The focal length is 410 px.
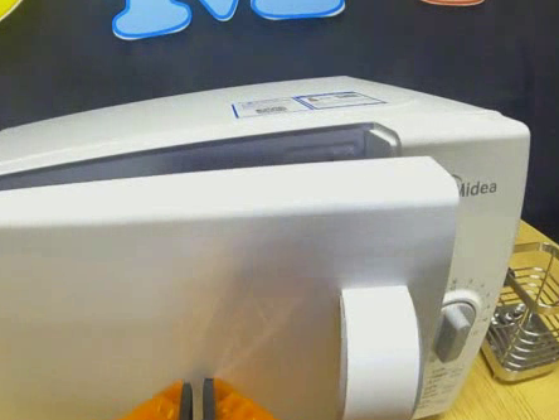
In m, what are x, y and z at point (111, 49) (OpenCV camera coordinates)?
(-0.230, -0.268, 0.515)

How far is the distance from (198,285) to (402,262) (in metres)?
0.062

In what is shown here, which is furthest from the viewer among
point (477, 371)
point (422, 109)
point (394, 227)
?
point (477, 371)

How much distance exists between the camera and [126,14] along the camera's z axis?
0.502 m

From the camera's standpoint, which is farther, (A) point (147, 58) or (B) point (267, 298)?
(A) point (147, 58)

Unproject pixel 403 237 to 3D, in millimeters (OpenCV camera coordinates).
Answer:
(36, 9, 116)

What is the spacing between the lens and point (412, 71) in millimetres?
597

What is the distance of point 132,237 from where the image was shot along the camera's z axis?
0.114 metres

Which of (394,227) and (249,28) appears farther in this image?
(249,28)

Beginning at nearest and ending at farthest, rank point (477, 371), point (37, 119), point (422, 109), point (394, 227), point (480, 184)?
point (394, 227)
point (480, 184)
point (422, 109)
point (477, 371)
point (37, 119)

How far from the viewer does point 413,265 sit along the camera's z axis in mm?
121

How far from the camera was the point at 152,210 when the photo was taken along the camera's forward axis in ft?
0.367

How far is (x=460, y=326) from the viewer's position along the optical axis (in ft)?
0.612

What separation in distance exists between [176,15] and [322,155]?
48.3cm

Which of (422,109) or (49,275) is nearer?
(49,275)

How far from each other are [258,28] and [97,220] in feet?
1.738

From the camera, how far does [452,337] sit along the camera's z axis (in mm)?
190

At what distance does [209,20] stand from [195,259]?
530mm

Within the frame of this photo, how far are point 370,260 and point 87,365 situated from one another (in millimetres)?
119

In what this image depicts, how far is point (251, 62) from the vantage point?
0.561 m

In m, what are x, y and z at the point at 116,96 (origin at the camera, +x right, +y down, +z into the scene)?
(-0.228, -0.190, 0.539)

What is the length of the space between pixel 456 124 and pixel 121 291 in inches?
5.95

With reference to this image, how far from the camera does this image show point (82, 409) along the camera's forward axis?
0.162 m
